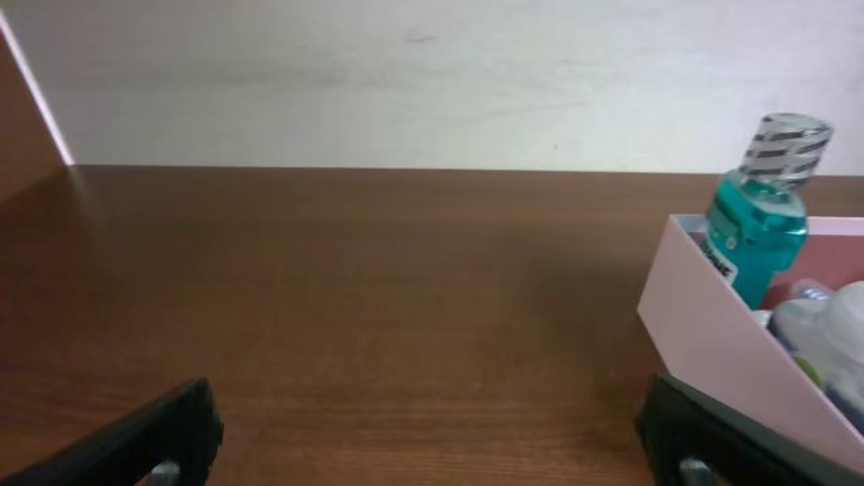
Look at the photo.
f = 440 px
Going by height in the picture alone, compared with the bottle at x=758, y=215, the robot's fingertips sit lower.
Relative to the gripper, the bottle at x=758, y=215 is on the right.
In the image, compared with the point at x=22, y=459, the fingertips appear higher.
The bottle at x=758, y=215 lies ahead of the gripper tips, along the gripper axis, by 153 millimetres.
